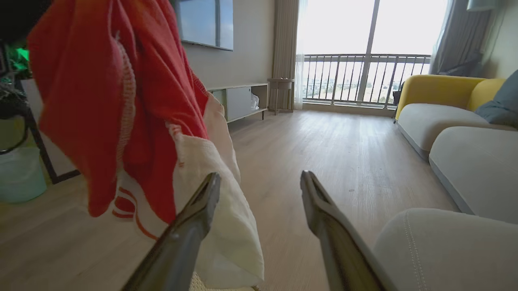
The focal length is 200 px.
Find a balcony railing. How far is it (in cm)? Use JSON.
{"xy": [340, 82], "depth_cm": 339.1}
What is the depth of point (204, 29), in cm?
195.5
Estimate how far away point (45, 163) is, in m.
1.171
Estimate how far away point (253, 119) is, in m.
2.837
